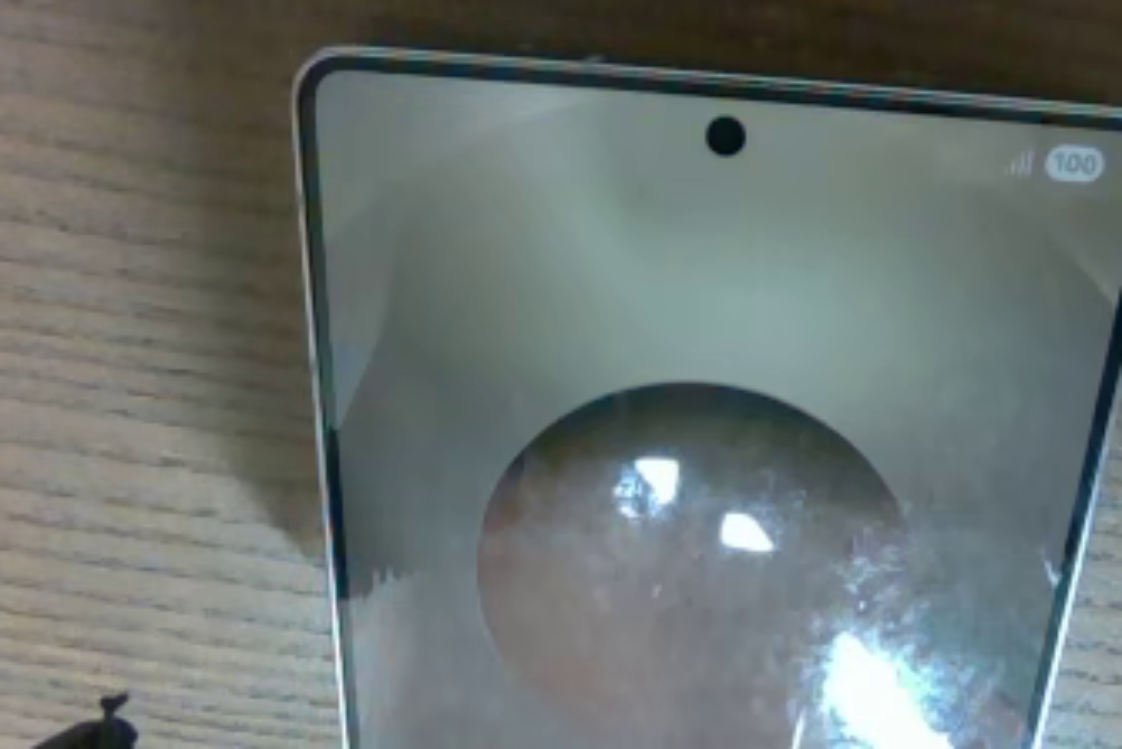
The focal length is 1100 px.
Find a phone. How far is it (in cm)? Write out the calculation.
Location: (723, 307)
Endpoints: (327, 529), (1086, 529)
Span in pixels = 1086 - 327 = 759 px
Physical span ≈ 7.8 cm
Distance from the camera = focal length * physical span / span in pixels = 1100 * 7.8 / 759 = 11.3 cm
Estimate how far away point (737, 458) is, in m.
0.109
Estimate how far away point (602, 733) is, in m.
0.123
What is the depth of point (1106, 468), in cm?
11.8
